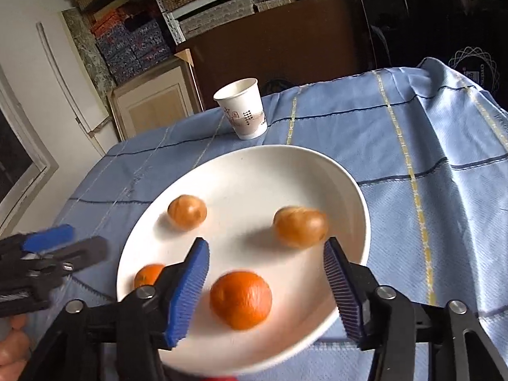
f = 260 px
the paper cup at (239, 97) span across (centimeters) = 6.0
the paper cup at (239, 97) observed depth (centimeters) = 36.0
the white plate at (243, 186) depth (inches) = 12.2
